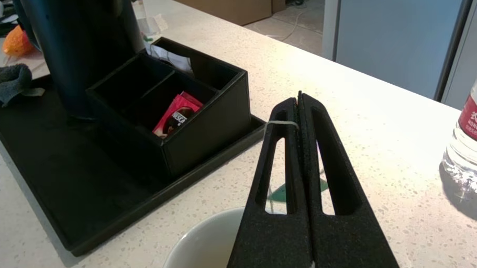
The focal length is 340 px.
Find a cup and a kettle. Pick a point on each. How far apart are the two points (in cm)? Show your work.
Cup: pixel (196, 255), depth ≈ 20.1 cm
Kettle: pixel (75, 25), depth ≈ 38.9 cm
Offset in the image plane ≈ 26.5 cm
Depth offset = 38.9 - 20.1 = 18.8 cm
Straight-line distance = √(offset in the image plane² + depth offset²) = √(26.5² + 18.8²) = 32.5 cm
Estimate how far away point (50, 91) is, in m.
0.530
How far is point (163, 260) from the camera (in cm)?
29.1
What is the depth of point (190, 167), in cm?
35.6
